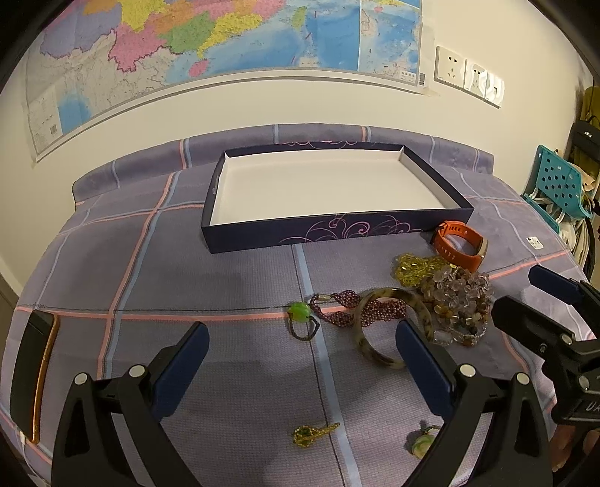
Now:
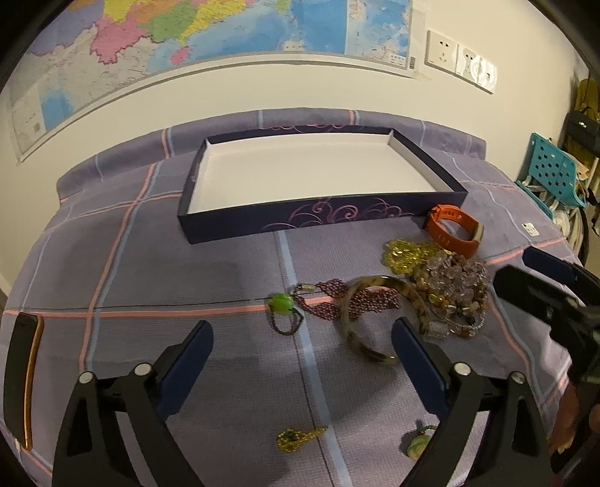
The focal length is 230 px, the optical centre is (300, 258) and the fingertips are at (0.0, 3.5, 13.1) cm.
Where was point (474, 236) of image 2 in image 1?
[478, 250]
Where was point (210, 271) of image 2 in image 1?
[231, 280]
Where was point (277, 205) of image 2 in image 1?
[295, 220]
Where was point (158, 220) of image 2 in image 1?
[179, 229]
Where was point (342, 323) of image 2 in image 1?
[354, 330]
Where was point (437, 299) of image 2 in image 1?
[442, 310]
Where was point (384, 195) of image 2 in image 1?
[395, 212]
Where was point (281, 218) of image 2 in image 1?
[299, 232]
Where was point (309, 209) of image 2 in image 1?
[325, 225]
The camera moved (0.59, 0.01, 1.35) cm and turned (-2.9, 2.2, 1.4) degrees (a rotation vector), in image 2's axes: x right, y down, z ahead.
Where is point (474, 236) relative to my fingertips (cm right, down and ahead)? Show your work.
Match in image 1: (478, 250)
Lens distortion: too large to triangulate
Depth by eye: about 17.6 cm
Right of the camera: about 16.8 cm
Down from the camera: about -2.2 cm
Offset = (right, down, depth) - fingertips = (16.8, -2.2, 17.6) - (0.0, 3.5, 13.1) = (16.8, -5.7, 4.5) cm
Would the fingertips close on that exact spot? no
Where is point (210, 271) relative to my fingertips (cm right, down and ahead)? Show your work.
Match in image 1: (231, 280)
Lens distortion: too large to triangulate
Depth by eye: about 16.7 cm
Right of the camera: about -7.0 cm
Down from the camera: about 1.0 cm
Offset = (right, down, depth) - fingertips = (-7.0, 1.0, 16.7) - (0.0, 3.5, 13.1) = (-7.0, -2.5, 3.6) cm
Would the fingertips close on that exact spot? no
